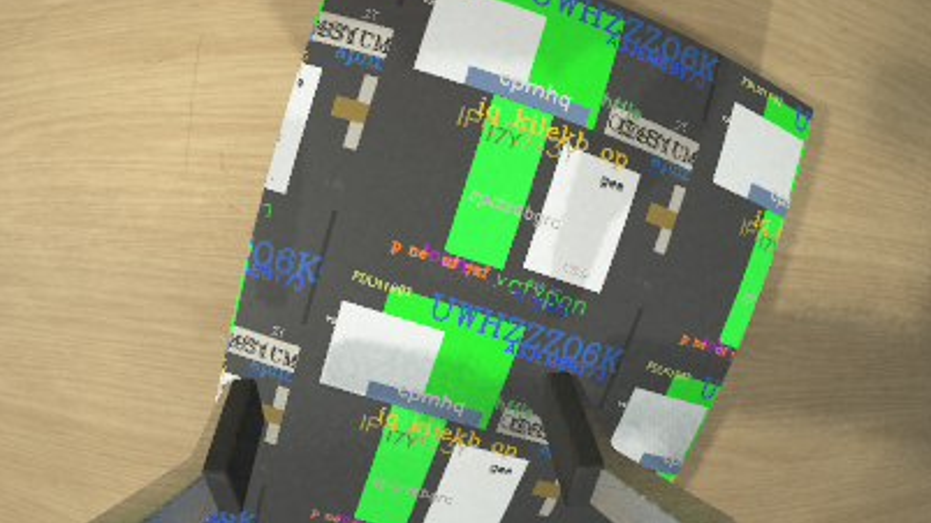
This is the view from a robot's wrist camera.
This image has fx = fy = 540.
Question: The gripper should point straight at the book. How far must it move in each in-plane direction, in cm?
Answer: right 2.2 centimeters, up 2.2 centimeters

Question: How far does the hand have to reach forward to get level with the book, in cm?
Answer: 2.6 centimeters

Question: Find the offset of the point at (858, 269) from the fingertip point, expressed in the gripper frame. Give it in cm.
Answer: right 19.2 centimeters, up 0.9 centimeters, forward 5.0 centimeters

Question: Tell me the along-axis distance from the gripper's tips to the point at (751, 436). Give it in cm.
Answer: 3.0 centimeters

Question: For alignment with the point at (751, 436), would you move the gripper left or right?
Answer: right

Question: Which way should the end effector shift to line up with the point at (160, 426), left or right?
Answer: left

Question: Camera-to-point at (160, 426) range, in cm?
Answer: 19.1 centimeters

